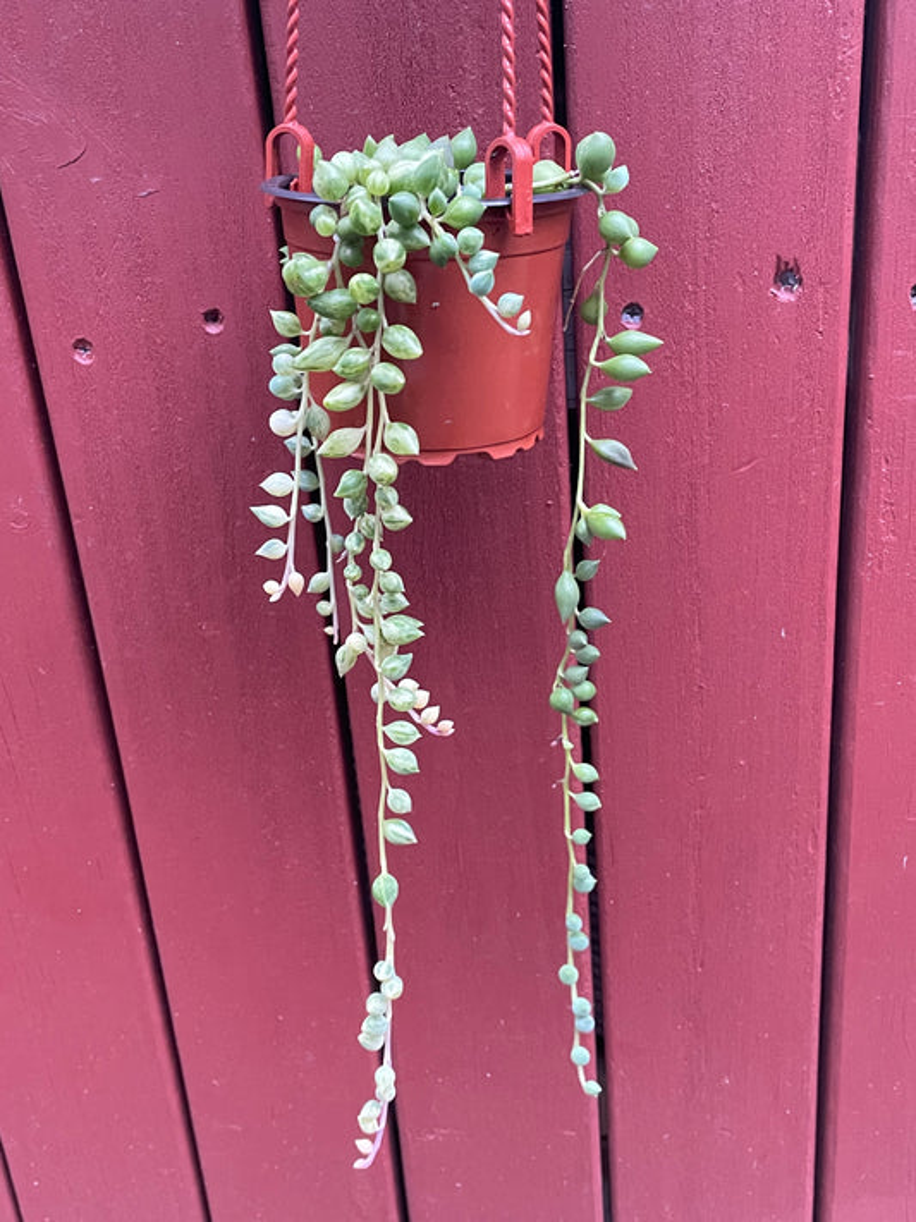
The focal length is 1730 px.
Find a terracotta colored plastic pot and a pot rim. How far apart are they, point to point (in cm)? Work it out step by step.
Terracotta colored plastic pot: pixel (463, 336), depth: about 59.0 cm
Pot rim: pixel (495, 201), depth: about 56.7 cm
Difference in the image plane: about 4.2 cm
Depth difference = 59.0 - 56.7 = 2.3 cm
Distance = sqrt(difference in the image plane^2 + depth difference^2) = sqrt(4.2^2 + 2.3^2) = 4.8 cm
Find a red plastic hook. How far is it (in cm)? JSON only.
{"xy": [519, 177], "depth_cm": 56.0}
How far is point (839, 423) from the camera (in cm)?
72.2
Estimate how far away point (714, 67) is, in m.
0.67
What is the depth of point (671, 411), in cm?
72.0
